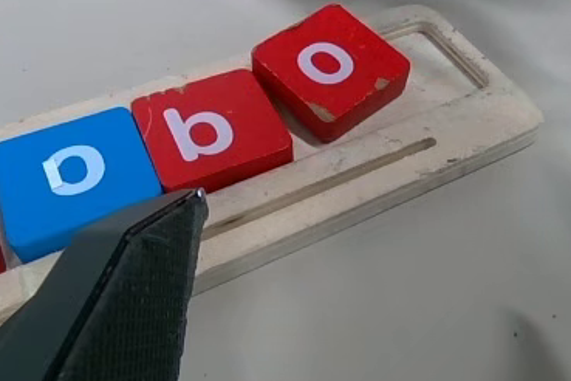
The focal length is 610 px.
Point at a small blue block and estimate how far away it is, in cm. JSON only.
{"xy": [64, 175], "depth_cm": 13.0}
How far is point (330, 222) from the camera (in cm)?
13.6
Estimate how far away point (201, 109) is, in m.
0.145
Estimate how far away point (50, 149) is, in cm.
13.4
